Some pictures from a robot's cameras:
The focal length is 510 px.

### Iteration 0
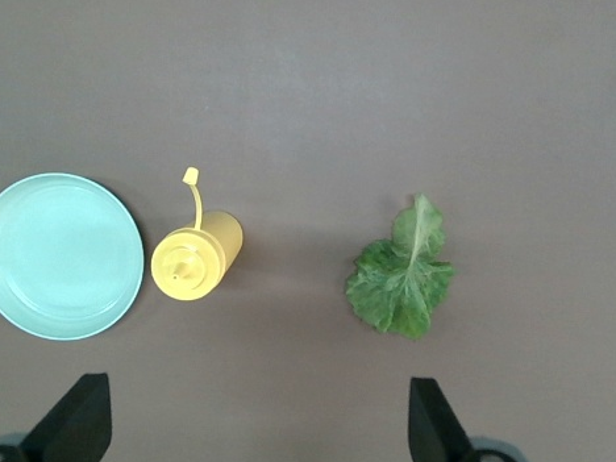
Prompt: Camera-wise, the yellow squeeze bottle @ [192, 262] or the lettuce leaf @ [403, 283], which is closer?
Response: yellow squeeze bottle

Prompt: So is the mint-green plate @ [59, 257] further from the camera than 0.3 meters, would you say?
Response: yes

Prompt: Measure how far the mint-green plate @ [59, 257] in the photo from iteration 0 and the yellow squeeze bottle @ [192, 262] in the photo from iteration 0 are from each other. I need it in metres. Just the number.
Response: 0.26


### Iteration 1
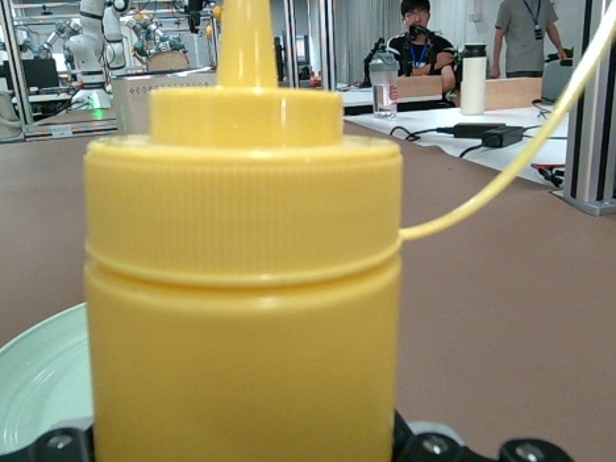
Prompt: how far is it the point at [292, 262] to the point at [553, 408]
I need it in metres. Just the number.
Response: 0.24

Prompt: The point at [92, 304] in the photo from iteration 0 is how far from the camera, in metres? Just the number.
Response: 0.61


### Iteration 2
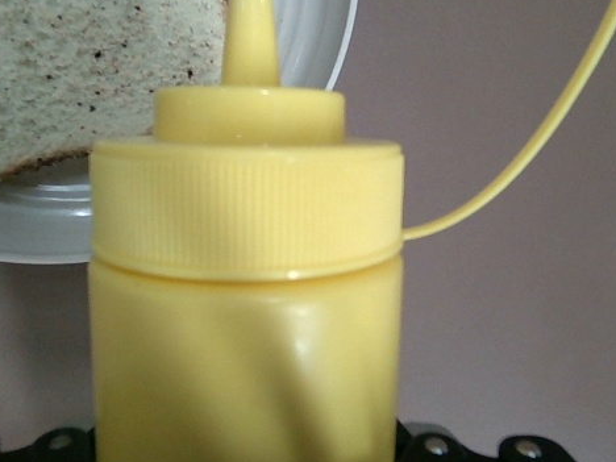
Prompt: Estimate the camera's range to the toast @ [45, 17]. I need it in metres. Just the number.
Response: 0.16

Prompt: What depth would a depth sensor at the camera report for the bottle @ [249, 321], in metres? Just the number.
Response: 0.07

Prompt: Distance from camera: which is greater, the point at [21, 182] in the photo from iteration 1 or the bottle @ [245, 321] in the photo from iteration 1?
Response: point at [21, 182] in the photo from iteration 1

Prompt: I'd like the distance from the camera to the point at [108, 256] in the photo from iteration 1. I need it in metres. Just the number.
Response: 0.09


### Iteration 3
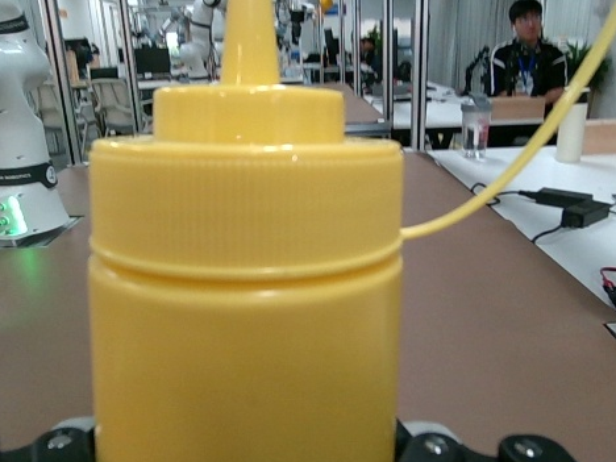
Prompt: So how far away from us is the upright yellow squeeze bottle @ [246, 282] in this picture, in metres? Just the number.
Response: 0.07

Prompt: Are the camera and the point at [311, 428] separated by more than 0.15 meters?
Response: no

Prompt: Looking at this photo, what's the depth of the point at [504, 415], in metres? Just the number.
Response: 0.52

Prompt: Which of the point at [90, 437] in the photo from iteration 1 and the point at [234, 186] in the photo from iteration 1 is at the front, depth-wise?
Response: point at [234, 186] in the photo from iteration 1

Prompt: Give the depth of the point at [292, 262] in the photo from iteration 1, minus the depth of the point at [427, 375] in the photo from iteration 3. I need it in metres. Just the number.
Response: -0.50

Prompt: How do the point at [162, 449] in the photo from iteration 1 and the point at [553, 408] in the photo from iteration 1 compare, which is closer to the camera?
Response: point at [162, 449] in the photo from iteration 1

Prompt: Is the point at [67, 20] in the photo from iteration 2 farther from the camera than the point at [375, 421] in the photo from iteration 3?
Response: yes

